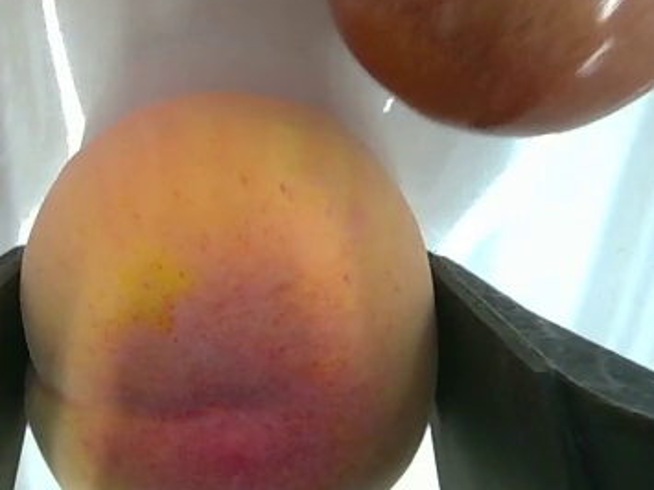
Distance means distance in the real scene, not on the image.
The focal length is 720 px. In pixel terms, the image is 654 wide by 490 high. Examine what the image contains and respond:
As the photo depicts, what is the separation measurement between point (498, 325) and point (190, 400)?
1.78 inches

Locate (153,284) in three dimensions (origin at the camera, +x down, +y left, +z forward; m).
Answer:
(0.006, 0.025, 0.103)

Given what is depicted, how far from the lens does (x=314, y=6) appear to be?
0.14 meters

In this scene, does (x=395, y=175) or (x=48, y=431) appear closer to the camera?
(x=48, y=431)

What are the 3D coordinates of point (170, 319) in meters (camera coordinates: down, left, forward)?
(0.011, 0.023, 0.103)

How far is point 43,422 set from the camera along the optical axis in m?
0.11

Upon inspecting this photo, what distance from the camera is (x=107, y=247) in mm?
104

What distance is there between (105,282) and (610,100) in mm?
78

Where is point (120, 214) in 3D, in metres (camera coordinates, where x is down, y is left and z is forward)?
(-0.004, 0.031, 0.105)

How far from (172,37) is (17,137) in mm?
42

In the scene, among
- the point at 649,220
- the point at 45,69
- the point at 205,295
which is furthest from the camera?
the point at 649,220

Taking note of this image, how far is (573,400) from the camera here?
0.08m

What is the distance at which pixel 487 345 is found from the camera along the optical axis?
108 mm

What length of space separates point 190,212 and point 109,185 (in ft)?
0.05

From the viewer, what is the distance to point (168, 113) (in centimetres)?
11.4

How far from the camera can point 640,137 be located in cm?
16.1

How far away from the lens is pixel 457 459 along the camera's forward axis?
12.1cm

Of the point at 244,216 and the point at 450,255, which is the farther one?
the point at 450,255

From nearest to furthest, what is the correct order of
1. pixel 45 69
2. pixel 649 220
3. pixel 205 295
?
pixel 205 295, pixel 45 69, pixel 649 220

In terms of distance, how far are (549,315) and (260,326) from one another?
98 mm

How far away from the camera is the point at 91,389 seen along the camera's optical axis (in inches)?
4.18

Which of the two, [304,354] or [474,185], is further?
[474,185]
